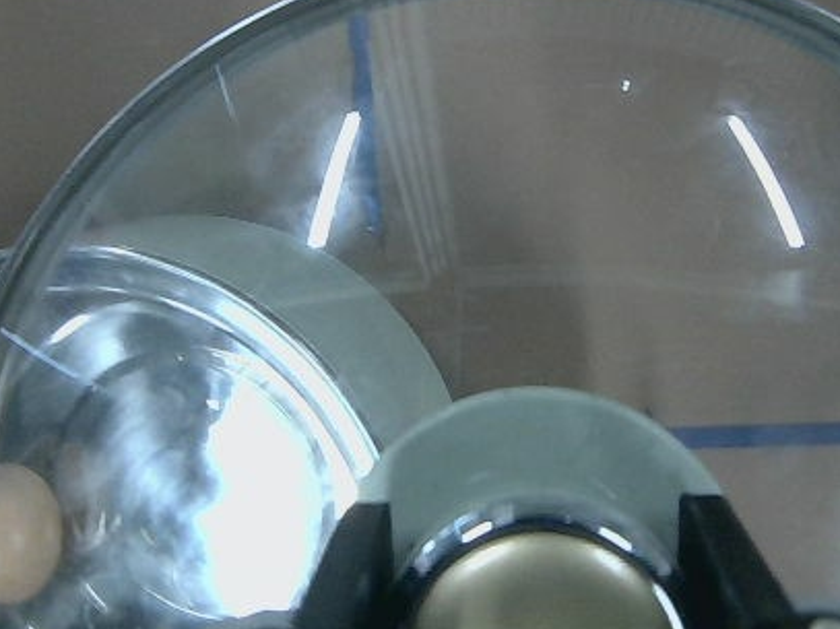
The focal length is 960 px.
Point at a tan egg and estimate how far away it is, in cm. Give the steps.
Location: (21, 508)
Edges: (20, 467), (20, 601)
Apparent span = 601 - 467 = 134 px
Real span: about 3.0 cm
Distance from the camera = focal length * real span / apparent span = 960 * 3.0 / 134 = 21.5 cm
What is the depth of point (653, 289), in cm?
43.1
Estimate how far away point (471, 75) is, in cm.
44.0
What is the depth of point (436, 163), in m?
0.442
